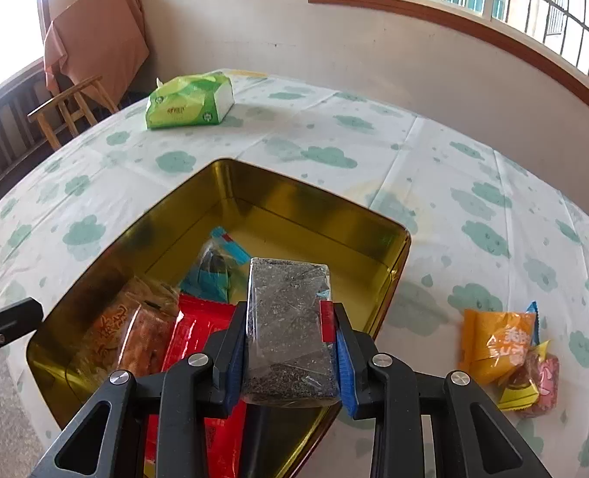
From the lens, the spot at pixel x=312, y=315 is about 3.9in away.
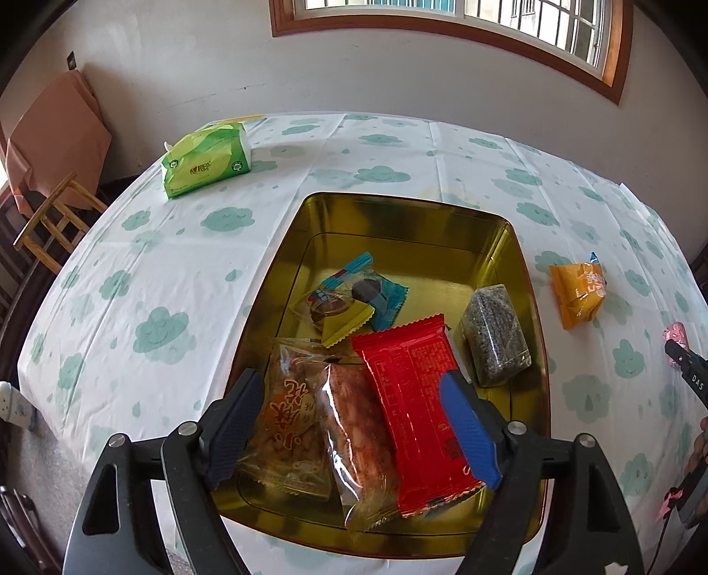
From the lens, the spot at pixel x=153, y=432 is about 5.9in away.
